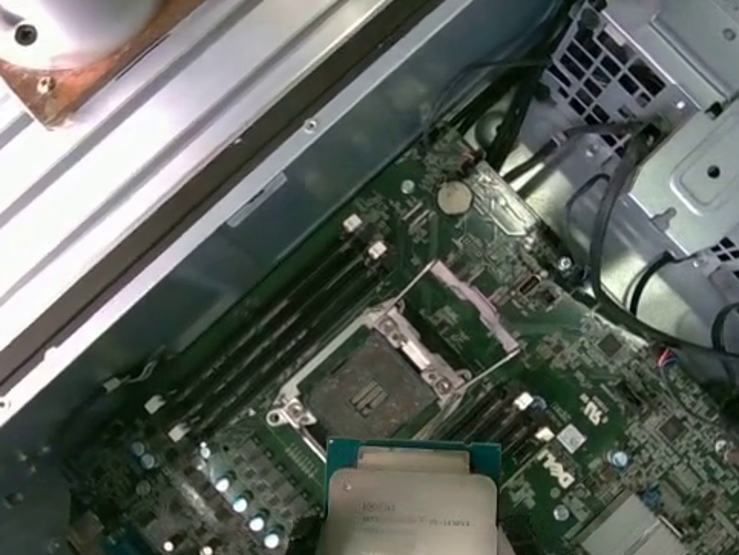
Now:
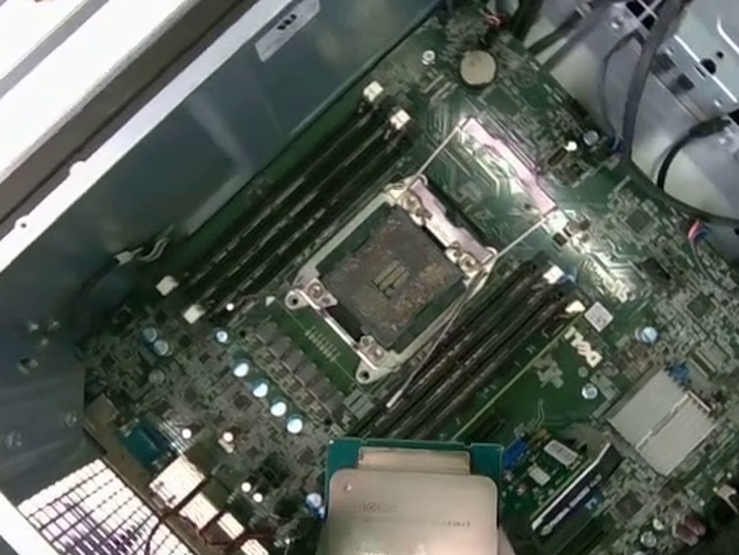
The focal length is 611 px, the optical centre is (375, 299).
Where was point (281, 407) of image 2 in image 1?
[259, 522]
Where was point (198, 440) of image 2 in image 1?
[180, 552]
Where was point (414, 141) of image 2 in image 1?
[392, 268]
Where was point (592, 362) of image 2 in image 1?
[564, 483]
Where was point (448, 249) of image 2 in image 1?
[423, 371]
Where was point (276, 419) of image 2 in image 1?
[254, 533]
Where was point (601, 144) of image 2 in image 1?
[574, 271]
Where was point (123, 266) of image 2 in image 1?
[112, 391]
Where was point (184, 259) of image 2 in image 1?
[172, 378]
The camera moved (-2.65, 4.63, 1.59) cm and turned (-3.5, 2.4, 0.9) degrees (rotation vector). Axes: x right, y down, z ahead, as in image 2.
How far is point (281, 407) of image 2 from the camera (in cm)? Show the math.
In image 1: (259, 522)
Lens distortion: small
Corrected for the turn = (259, 522) rotated by (3.5, -2.4, -0.9) degrees = (238, 484)
Disparity in y = 484 - 407 = 77 px
Pixels from centre = 484 - 299 = 185 px
Depth = (focal length * move down - pixels from centre * move ahead) / disparity = (611 * 4.63 - 185 * 1.59) / 77 = (2828.93 - 294.15) / 77 = 2534.78 / 77 = 32.9 cm
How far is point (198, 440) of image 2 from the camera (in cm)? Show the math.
In image 1: (180, 552)
Lens distortion: small
Corrected for the turn = (180, 552) rotated by (3.5, -2.4, -0.9) degrees = (160, 516)
Disparity in y = 516 - 440 = 76 px
Pixels from centre = 516 - 299 = 217 px
Depth = (focal length * move down - pixels from centre * move ahead) / disparity = (611 * 4.63 - 217 * 1.59) / 76 = (2828.93 - 345.03) / 76 = 2483.9 / 76 = 32.7 cm
